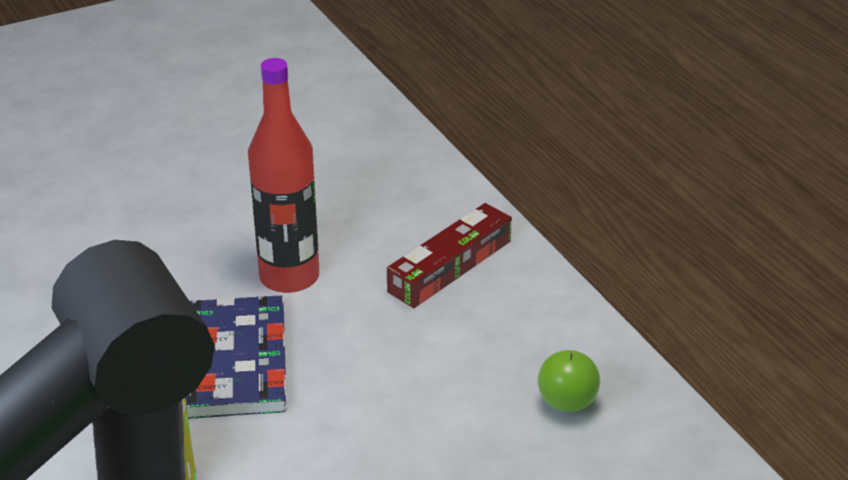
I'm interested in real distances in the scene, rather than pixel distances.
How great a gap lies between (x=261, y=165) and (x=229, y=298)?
7.03 inches

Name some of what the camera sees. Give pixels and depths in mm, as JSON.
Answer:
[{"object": "box", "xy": [448, 255], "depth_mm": 1653}]

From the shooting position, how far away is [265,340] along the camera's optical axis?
5.133 ft

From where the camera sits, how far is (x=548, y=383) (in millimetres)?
1470

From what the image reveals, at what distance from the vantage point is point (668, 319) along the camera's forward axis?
2882 millimetres

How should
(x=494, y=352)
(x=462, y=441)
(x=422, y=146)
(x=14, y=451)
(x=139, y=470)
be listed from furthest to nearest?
1. (x=422, y=146)
2. (x=494, y=352)
3. (x=462, y=441)
4. (x=139, y=470)
5. (x=14, y=451)

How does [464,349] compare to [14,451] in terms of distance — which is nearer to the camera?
[14,451]

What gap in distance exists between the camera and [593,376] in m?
1.471

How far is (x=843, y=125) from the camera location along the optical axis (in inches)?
137.16

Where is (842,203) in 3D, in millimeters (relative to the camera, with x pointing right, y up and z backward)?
(997, 87, -3215)

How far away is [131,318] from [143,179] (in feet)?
3.164

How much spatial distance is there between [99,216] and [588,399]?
71.3cm

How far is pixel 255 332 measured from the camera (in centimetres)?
157.5

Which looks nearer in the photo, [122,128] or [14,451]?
[14,451]

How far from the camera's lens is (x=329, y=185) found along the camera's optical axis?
1840mm

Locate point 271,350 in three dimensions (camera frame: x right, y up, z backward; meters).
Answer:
(-0.175, -0.127, -1.551)

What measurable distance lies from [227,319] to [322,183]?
1.041 feet

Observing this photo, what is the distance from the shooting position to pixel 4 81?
2.051m
